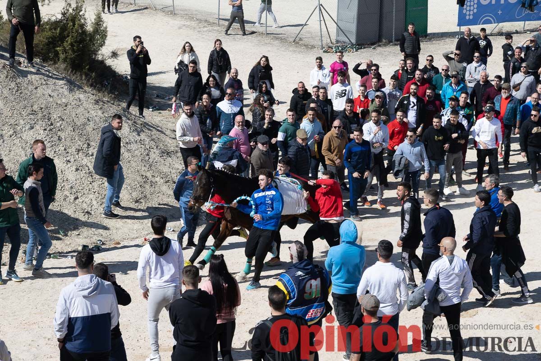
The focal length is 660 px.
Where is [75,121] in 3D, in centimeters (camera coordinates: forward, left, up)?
(1398, 410, 125)

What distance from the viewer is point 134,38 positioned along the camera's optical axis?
15.2 meters

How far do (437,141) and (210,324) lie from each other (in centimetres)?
782

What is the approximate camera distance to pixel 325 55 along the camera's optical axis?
72.7 feet

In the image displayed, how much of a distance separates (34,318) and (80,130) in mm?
5929

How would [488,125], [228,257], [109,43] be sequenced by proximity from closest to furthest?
[228,257] < [488,125] < [109,43]

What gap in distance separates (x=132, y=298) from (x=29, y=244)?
2.03 metres

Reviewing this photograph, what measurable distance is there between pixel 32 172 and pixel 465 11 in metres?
18.2

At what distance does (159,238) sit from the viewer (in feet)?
24.1

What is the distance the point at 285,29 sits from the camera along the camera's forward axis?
25281 millimetres

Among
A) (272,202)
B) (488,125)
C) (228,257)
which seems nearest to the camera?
(272,202)

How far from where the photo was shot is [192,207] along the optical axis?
9.45 meters

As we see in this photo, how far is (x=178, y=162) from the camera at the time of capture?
47.3 feet

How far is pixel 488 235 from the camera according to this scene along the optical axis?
860 centimetres

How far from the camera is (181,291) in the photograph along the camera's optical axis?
7637 millimetres

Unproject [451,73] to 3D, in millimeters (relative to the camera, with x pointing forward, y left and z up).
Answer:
(16297, -4440, 2633)

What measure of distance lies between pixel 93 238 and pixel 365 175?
16.4ft

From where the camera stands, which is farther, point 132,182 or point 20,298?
point 132,182

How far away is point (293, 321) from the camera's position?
5.94m

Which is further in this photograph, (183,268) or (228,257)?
(228,257)

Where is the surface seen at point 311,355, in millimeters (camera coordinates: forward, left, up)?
(6543, -403, -1729)

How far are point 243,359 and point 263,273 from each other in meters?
2.49

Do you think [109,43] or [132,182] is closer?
[132,182]
